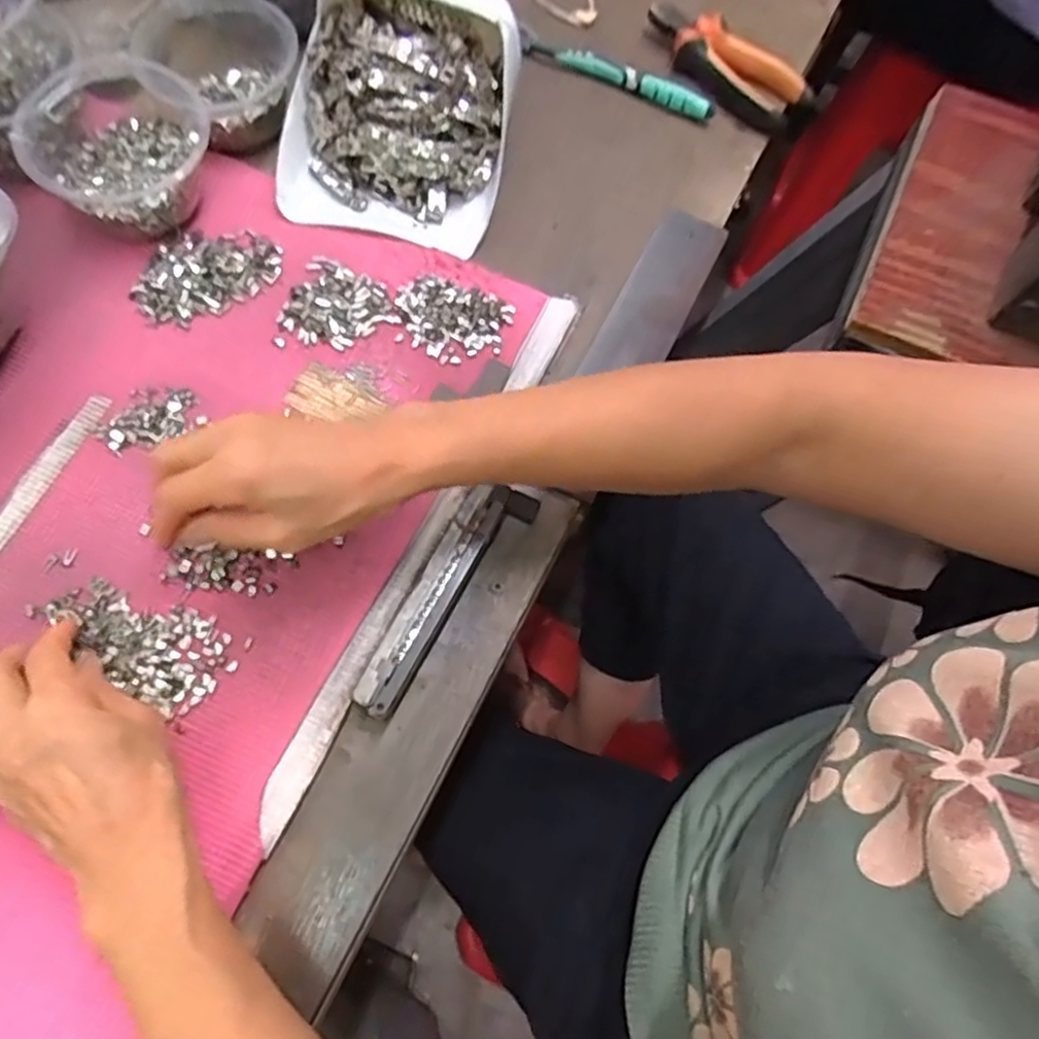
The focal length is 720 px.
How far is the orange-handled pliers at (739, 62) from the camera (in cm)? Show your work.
Edge pixels: (649, 8), (802, 121)
True size across the view ≈ 15.5 cm
Apparent size = √((802 − 649)² + (121 − 8)²) = 190 px
Distance = focal length × true size ÷ apparent size = 720 × 15.5 ÷ 190 = 58.7 cm
